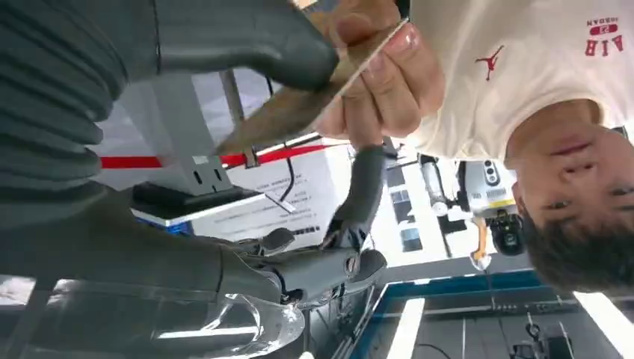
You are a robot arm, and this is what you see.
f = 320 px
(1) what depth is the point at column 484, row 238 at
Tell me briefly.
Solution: Close to 1.74 m.
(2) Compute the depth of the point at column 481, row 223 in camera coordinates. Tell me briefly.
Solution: The depth is 1.75 m.
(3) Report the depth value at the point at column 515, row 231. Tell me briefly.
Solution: The camera is 1.76 m from the point at column 515, row 231.
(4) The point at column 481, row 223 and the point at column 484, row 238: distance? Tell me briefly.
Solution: 0.08 m
